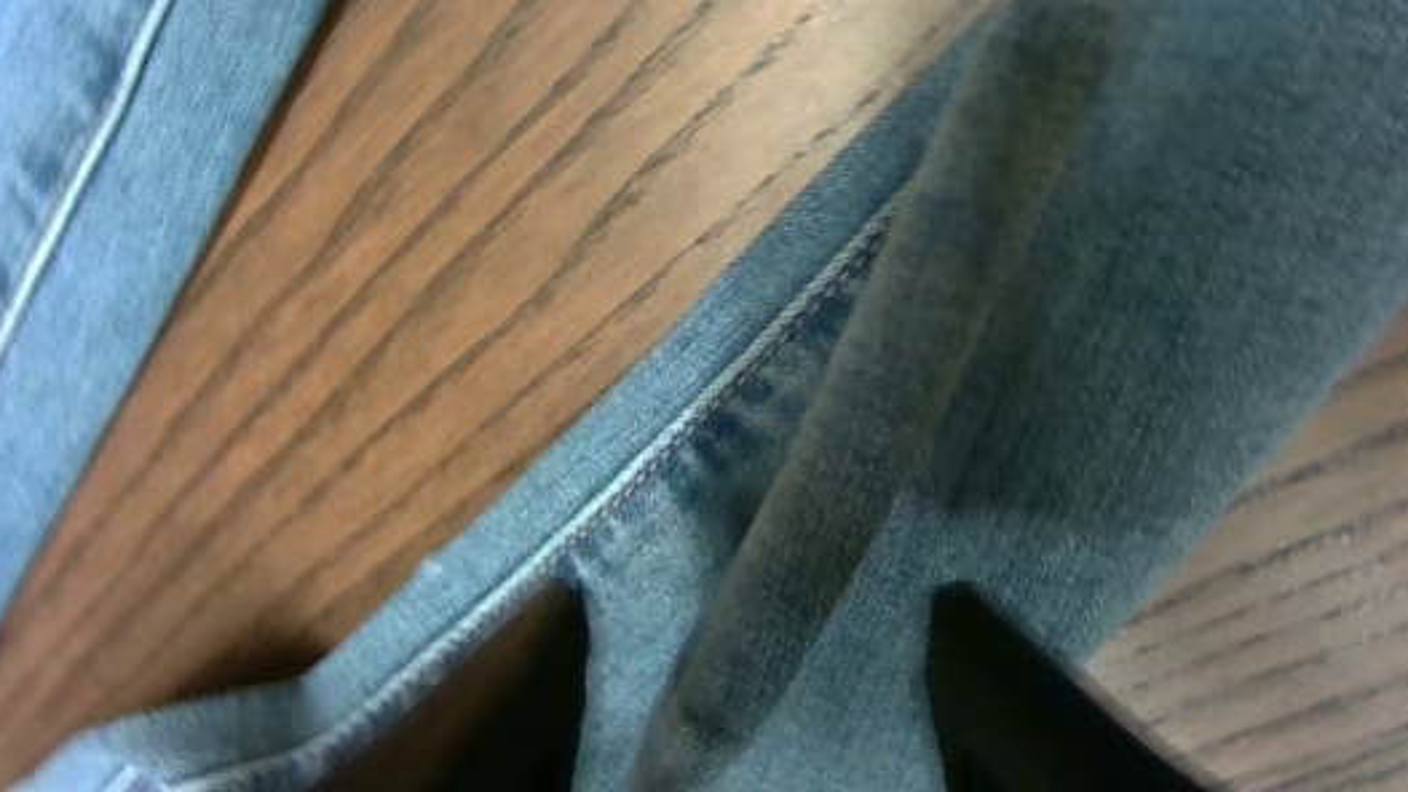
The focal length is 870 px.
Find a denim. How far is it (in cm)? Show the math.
Pixel: (973, 391)
Edge pixels: (761, 239), (1110, 630)
Apparent size = √((1110 − 761)² + (630 − 239)²) = 524 px
Real size ≈ 7.2 cm
Depth = focal length × real size / apparent size = 870 × 7.2 / 524 = 12.0 cm
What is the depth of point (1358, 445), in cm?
10.9
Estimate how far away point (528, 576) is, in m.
0.148
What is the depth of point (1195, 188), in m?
0.100
